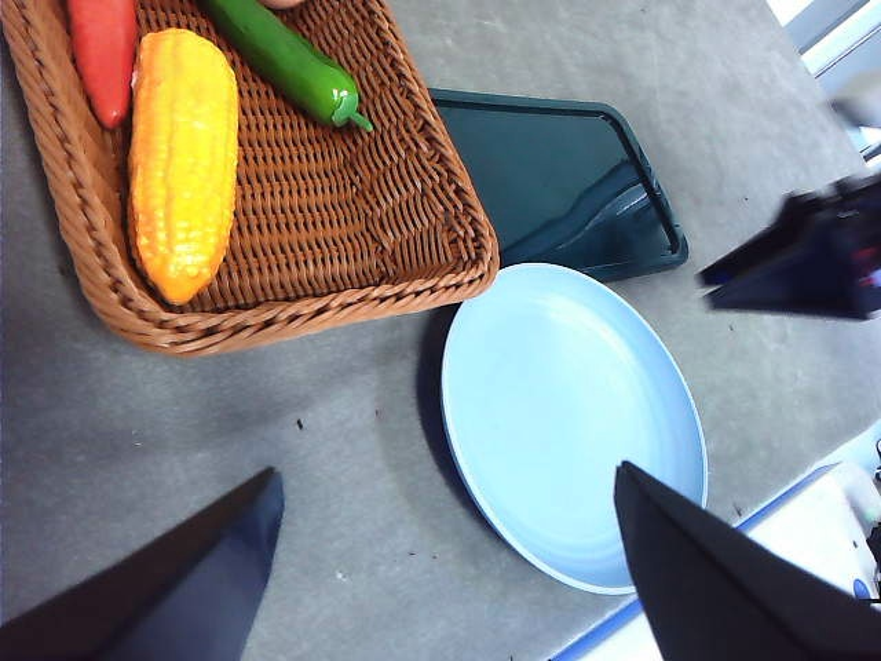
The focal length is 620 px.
<question>To get the red-orange carrot near [103, 47] straight ahead of the gripper, up or down in its camera view?</question>
<answer>up</answer>
<question>Robot: what's my move to the orange-yellow corn near [183, 157] in my own frame, on all axes in mm?</question>
<answer>left by 115, up by 47, forward by 171</answer>
<question>Is the gripper pointing at the brown wicker basket near [346, 207] tightly enough, meaning within 30mm? Reply YES or NO.</question>
<answer>NO</answer>
<question>How far should the end effector advance along its axis to be level with the brown wicker basket near [346, 207] in mm?</question>
<answer>260</answer>
<question>hmm, the red-orange carrot near [103, 47]... left of my hand or right?</question>
<answer>left</answer>
<question>Can you tell me the distance from the gripper's fingers to the green chili-like vegetable near [291, 62] in mm?</question>
<answer>301</answer>
<question>What forward distance along the tool axis separates the fingertips from the red-orange carrot near [103, 47] in mm?</question>
<answer>215</answer>
